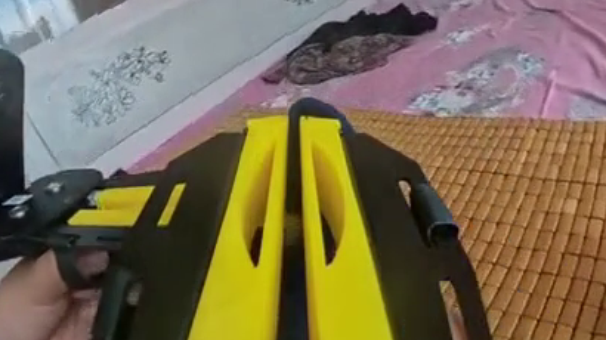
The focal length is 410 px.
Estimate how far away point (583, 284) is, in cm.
41.8
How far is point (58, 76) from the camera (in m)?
1.21
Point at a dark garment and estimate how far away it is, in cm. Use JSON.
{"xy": [362, 42], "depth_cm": 140.9}
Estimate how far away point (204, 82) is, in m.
1.52
